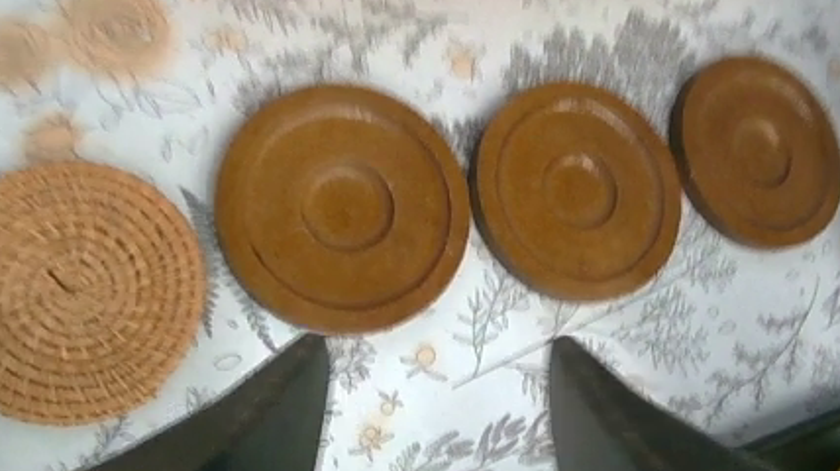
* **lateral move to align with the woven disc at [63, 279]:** left: 14.1 cm
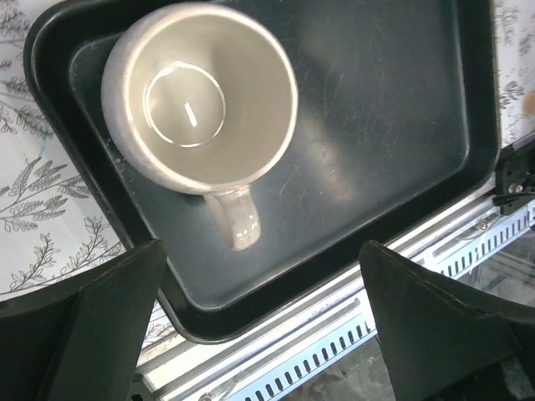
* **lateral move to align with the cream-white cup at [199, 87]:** left: 4.1 cm
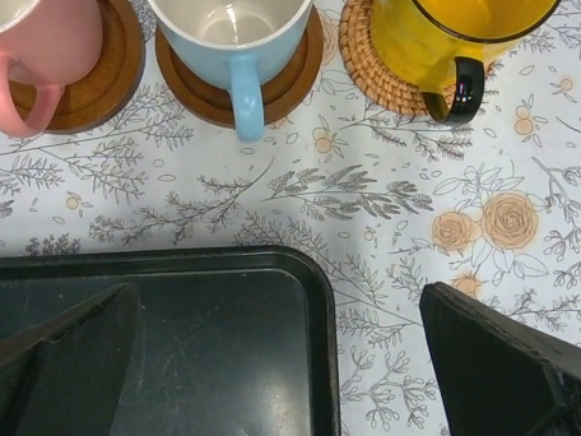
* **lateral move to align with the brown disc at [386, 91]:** right: 6.9 cm
